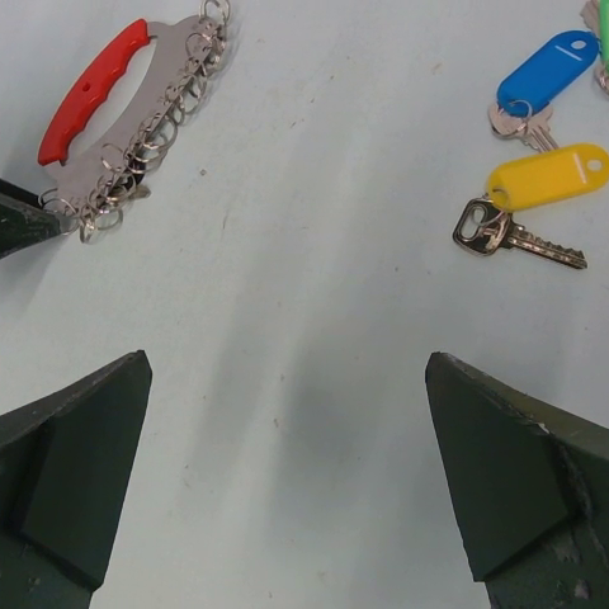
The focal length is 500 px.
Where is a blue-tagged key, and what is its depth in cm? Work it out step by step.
Pixel: (569, 53)
Edge pixels: (505, 111), (590, 33)
Apparent size = √((590 − 505)² + (111 − 33)²) = 115 px
Actual size ≈ 5.1 cm
Distance from the camera = focal length × actual size / apparent size = 500 × 5.1 / 115 = 22.2 cm
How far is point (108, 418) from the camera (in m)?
0.117
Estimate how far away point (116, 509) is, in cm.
12.2
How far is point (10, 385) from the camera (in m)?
0.288
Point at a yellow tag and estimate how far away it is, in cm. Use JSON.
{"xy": [577, 170], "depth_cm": 20.2}
